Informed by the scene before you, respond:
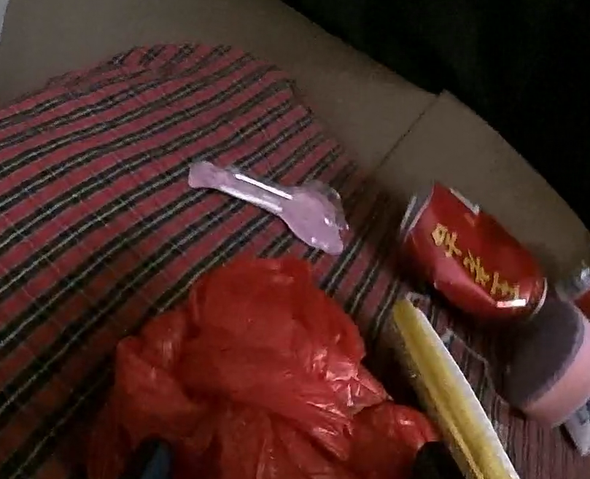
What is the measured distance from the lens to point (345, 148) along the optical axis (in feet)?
1.116

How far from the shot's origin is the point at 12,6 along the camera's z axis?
1.413 ft

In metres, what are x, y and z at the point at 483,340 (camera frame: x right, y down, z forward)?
(0.125, 0.063, 0.275)

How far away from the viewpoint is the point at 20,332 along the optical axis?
0.130m

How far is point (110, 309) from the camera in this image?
155 mm

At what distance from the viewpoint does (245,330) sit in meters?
0.117

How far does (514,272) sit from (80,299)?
0.243 metres

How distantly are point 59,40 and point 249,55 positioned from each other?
0.858 ft

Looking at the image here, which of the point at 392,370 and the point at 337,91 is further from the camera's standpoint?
the point at 337,91

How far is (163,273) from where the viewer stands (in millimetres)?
179

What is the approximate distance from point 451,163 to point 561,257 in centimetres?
10.9

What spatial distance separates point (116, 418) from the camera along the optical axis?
10.9 cm

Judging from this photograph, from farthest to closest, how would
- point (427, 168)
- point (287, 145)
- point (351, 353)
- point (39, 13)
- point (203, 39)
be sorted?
point (39, 13) → point (203, 39) → point (427, 168) → point (287, 145) → point (351, 353)

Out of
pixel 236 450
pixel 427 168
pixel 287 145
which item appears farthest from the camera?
pixel 427 168

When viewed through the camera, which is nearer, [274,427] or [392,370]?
[274,427]

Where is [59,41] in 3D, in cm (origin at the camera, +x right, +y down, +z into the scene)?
(-25.6, -23.6, 42.1)

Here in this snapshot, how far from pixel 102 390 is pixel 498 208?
28.7 cm

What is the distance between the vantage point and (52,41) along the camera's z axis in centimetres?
42.4

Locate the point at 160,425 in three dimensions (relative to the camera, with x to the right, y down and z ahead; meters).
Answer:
(-0.035, 0.046, 0.103)

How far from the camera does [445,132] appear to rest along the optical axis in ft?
1.007

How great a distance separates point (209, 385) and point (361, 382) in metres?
0.040

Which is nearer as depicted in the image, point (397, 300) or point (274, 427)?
point (274, 427)

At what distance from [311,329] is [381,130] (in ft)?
0.795
